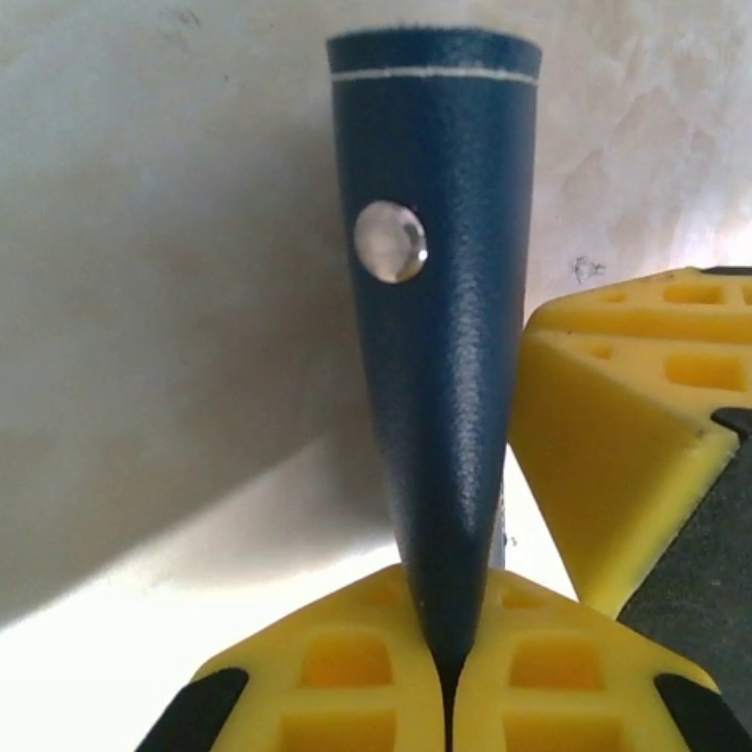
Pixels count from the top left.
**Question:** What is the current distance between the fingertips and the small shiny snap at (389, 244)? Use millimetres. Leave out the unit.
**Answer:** 61

